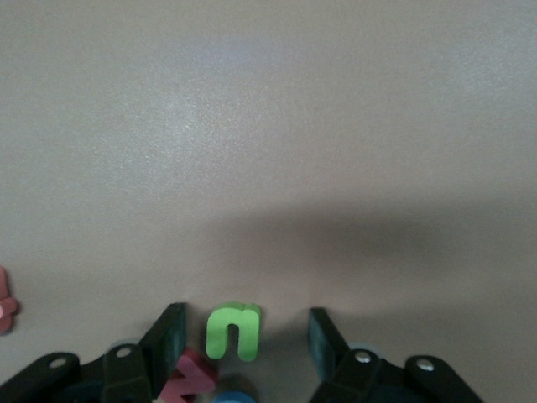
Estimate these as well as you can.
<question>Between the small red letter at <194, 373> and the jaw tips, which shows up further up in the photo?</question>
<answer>The jaw tips are further up in the photo.</answer>
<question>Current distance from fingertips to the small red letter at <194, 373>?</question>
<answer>Estimated at 0.034 m.</answer>
